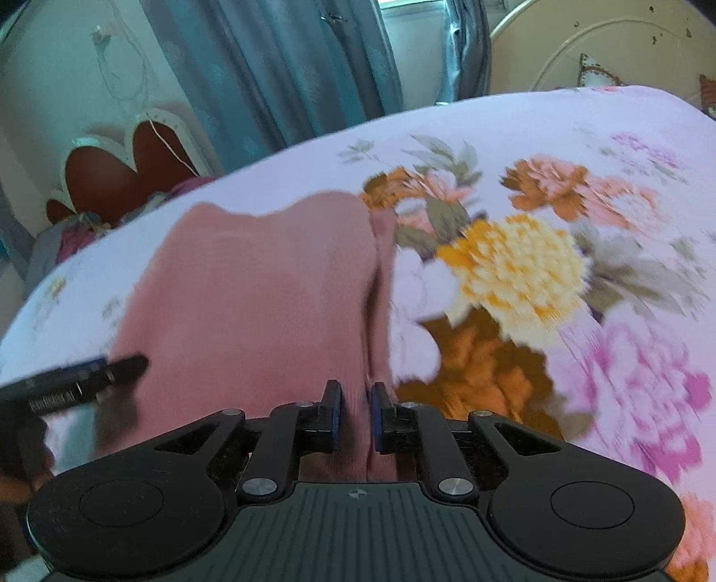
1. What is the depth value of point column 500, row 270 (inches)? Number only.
8.8
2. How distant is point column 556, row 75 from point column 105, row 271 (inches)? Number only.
62.3
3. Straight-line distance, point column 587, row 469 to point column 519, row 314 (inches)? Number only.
6.2
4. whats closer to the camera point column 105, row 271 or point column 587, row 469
point column 587, row 469
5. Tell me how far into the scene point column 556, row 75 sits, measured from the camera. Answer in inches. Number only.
35.2
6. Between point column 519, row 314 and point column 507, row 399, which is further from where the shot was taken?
point column 519, row 314
